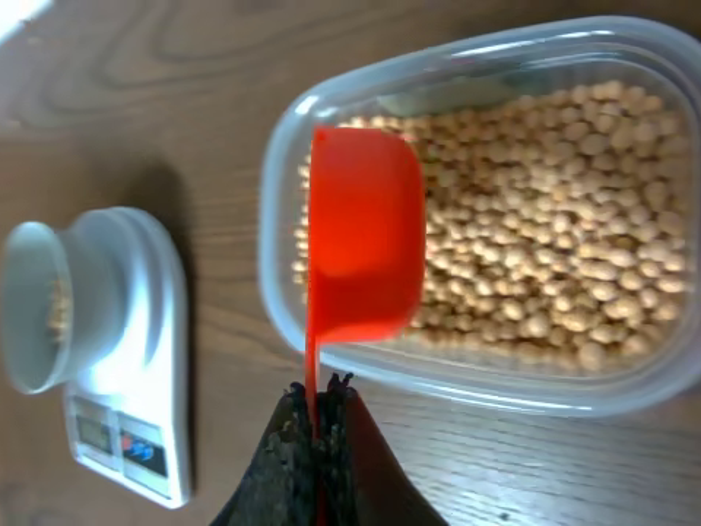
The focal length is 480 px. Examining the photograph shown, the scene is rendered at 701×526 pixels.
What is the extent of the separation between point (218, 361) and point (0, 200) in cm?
42.8

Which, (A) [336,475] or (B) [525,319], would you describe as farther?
(B) [525,319]

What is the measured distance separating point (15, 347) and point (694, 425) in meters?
0.41

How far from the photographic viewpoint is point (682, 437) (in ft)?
0.62

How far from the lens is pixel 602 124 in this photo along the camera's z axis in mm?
159

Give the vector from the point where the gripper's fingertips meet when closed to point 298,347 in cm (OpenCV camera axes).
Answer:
(-1.3, 0.1, 10.2)

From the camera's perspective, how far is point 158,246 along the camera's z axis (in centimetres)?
33.1

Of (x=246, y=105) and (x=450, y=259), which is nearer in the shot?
(x=450, y=259)

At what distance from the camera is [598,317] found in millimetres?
157

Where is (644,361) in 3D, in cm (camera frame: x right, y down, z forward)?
(8.3, 2.8, 14.1)

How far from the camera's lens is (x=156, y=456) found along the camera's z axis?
0.33 meters

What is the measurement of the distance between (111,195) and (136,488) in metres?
0.25

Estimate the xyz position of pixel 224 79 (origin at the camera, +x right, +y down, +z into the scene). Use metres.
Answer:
(-0.090, -0.130, 0.327)

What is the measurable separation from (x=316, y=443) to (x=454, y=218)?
0.439 ft

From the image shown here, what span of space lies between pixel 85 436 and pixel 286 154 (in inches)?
13.41

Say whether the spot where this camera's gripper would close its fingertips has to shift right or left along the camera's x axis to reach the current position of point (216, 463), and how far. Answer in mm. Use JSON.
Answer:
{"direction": "left", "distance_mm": 85}

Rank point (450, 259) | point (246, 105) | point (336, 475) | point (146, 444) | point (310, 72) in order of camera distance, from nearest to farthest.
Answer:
point (336, 475) → point (450, 259) → point (310, 72) → point (246, 105) → point (146, 444)

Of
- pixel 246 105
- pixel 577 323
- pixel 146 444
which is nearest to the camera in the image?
pixel 577 323

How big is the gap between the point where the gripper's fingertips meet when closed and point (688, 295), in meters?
0.12

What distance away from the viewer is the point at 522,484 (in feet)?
0.71

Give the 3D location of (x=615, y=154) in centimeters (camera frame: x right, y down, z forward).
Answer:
(8.5, -3.5, 16.0)

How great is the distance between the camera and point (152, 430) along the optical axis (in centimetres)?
33.4

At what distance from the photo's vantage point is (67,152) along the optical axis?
45.2 cm

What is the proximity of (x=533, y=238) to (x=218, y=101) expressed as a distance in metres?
0.24

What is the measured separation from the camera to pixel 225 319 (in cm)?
32.2

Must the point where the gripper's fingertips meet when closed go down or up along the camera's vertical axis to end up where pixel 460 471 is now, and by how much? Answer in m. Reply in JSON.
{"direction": "down", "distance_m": 0.066}

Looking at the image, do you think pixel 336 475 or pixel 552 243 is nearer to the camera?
pixel 336 475
